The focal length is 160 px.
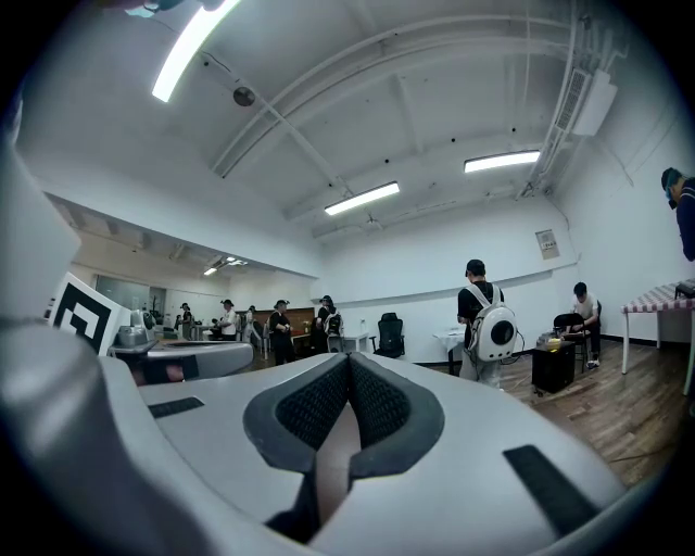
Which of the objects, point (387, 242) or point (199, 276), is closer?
point (387, 242)

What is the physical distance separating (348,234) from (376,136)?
2494mm

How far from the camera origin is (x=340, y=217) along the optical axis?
12.163ft

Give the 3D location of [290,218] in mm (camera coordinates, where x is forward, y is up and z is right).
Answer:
(3464, 1189, -1274)

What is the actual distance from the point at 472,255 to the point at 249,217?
14.155 ft

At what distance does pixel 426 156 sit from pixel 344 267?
2.937 m

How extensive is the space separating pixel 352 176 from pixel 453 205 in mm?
2196

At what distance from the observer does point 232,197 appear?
2380 millimetres

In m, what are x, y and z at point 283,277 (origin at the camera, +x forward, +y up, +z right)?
(5.166, -0.173, -2.080)

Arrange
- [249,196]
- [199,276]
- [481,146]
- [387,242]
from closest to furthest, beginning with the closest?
[481,146] → [249,196] → [387,242] → [199,276]

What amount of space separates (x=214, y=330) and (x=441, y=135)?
8709mm

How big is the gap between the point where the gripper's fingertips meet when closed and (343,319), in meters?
4.012

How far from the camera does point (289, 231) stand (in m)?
3.533

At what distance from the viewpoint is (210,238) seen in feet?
6.689

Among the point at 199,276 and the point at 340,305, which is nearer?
the point at 340,305

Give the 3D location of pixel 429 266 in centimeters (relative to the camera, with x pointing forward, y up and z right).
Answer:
(317.6, 11.4, 167.9)

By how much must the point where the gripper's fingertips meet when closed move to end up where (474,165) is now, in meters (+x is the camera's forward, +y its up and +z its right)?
(1.541, 1.478, 1.694)

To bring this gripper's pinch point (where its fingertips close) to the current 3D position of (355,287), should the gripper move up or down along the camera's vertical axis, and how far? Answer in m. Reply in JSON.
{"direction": "down", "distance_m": 0.307}

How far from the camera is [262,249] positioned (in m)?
2.873

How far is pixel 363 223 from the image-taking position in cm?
368.6

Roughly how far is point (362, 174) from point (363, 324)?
3.101 meters

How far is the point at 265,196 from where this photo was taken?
2.992 meters

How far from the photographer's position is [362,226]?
3814 millimetres

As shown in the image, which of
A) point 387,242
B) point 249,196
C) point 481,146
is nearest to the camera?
point 481,146

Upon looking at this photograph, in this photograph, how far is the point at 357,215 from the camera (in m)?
3.611

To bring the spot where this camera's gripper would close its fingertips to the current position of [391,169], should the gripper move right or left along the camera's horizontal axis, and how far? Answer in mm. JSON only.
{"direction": "right", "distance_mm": 761}

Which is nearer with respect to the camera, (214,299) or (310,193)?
(310,193)
